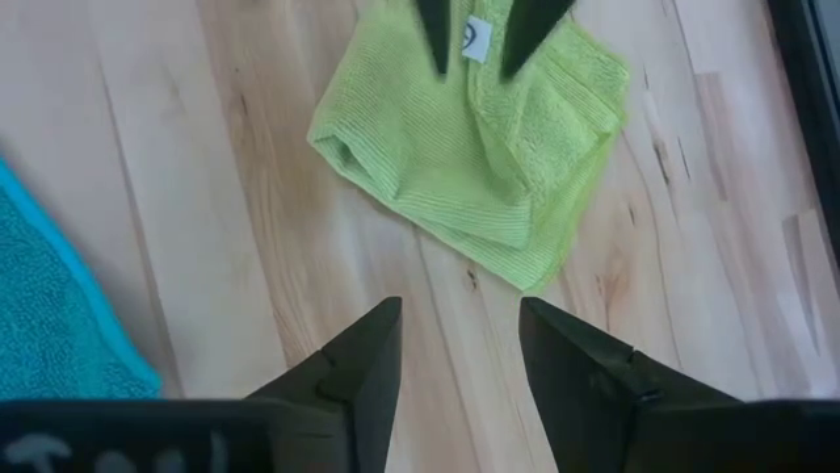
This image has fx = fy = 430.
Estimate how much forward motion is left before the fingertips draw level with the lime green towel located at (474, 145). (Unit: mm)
138
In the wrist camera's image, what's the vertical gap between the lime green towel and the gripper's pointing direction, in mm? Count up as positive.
23
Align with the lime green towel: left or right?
right
